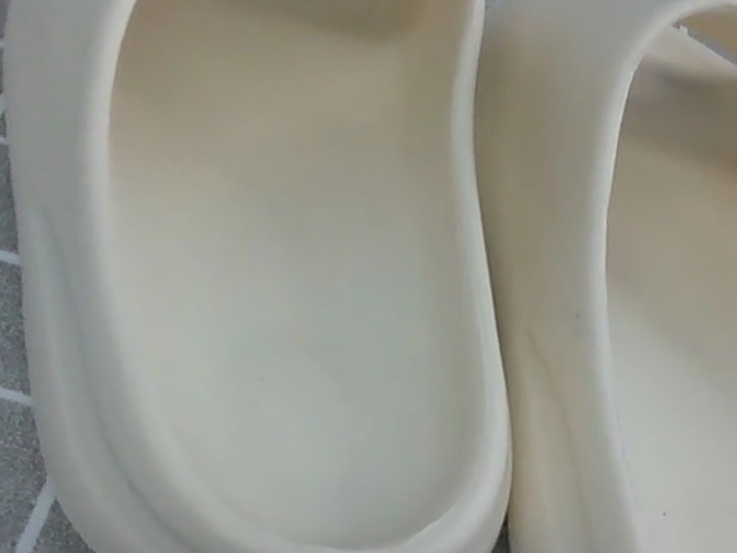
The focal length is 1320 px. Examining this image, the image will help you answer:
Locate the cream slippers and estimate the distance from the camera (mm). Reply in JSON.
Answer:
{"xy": [309, 278], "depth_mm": 290}

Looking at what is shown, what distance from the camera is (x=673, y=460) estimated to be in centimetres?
28.0

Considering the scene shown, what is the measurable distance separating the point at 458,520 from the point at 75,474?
70 mm

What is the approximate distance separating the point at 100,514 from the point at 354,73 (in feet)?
0.445

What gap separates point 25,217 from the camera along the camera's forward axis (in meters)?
0.285

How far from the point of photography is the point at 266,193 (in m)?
0.308

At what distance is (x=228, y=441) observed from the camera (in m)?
0.252

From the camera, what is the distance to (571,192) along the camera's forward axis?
11.00 inches

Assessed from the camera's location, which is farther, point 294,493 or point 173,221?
point 173,221

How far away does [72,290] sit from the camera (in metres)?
0.250

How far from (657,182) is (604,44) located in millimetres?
54

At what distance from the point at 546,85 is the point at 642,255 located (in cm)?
5.2

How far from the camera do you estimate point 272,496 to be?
24.4 centimetres

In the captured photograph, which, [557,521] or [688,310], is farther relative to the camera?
[688,310]

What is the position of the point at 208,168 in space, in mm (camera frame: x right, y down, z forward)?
(-37, -25, 308)

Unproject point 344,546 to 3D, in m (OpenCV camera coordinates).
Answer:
(-0.004, 0.049, 0.236)

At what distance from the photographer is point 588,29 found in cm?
29.9
